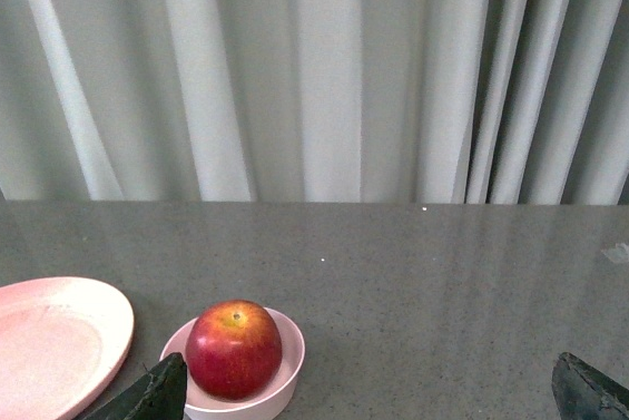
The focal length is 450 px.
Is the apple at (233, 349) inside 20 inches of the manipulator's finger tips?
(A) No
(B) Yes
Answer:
B
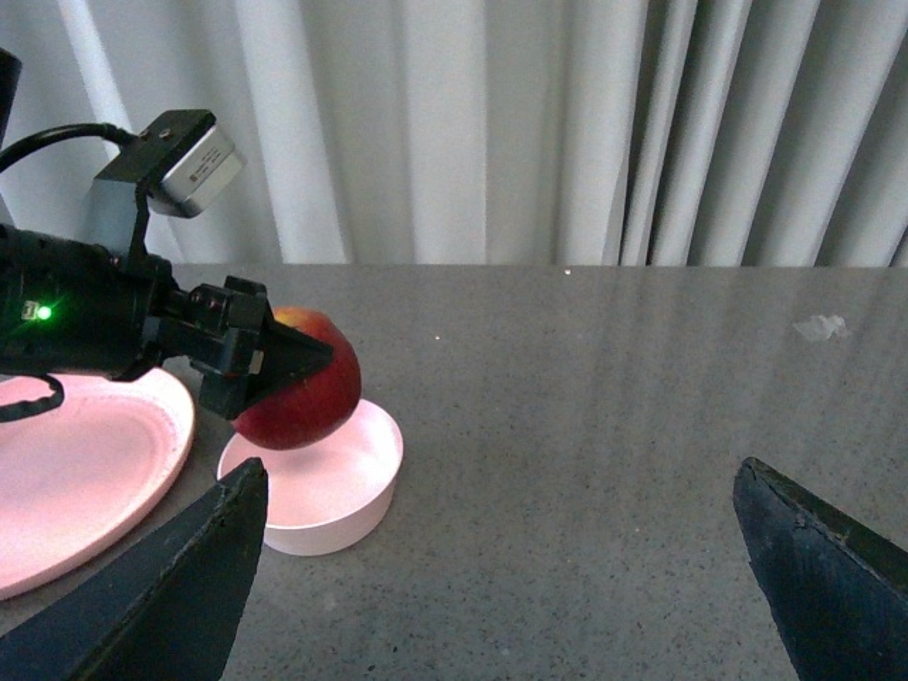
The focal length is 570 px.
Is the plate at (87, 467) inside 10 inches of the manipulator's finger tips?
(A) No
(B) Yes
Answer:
A
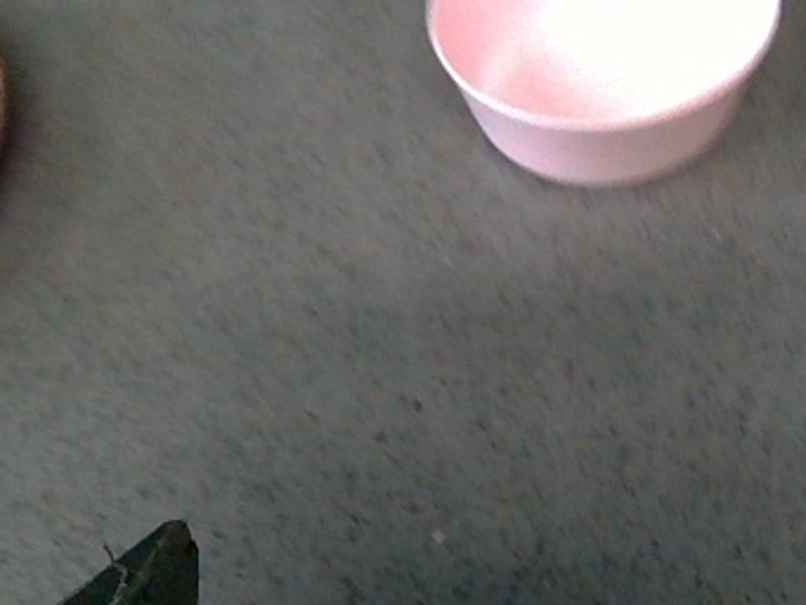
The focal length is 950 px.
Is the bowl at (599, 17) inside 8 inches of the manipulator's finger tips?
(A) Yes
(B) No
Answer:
B
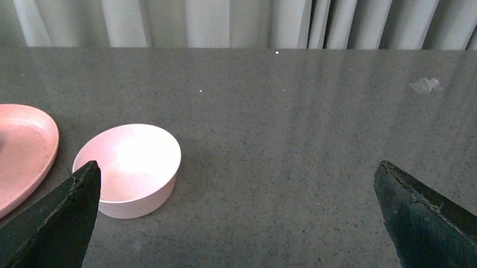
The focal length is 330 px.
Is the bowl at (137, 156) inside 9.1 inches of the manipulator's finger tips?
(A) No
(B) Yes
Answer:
A
